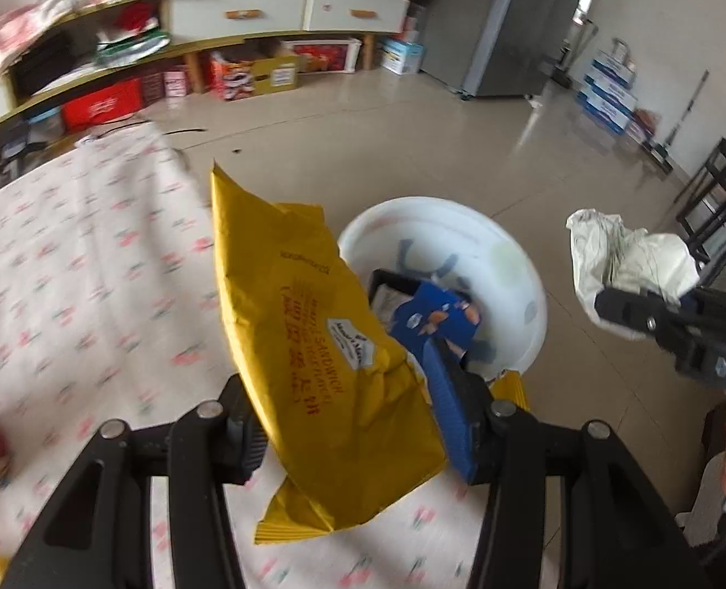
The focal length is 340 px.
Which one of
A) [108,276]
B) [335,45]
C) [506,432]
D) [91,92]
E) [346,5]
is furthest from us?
[335,45]

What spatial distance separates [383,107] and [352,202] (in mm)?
552

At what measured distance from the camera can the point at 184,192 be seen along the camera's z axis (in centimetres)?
24.6

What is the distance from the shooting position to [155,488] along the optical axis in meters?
0.129

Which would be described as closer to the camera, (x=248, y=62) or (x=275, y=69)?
(x=248, y=62)

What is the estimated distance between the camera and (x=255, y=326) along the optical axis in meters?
0.080

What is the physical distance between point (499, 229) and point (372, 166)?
0.604 metres

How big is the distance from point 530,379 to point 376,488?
1.956 ft

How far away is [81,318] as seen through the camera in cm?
16.4

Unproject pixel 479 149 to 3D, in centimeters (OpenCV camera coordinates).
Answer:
(39.9, -48.1, 102.7)

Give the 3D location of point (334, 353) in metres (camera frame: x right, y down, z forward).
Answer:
(-0.008, 0.017, 0.099)

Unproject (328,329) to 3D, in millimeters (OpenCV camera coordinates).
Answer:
(-10, 10, 101)

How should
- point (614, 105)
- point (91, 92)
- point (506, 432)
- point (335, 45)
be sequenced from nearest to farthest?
point (506, 432) → point (91, 92) → point (335, 45) → point (614, 105)

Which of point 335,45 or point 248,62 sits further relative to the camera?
point 335,45

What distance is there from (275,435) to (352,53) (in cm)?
146.9

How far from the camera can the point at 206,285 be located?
0.206 metres

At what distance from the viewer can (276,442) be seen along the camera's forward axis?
0.075m

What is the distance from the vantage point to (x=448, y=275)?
0.376 meters

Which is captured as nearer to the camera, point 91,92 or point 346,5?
point 91,92

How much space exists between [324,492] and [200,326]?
0.145 metres

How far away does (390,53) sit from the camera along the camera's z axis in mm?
1266

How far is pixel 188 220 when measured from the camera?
231 mm

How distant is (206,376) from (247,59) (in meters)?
1.105
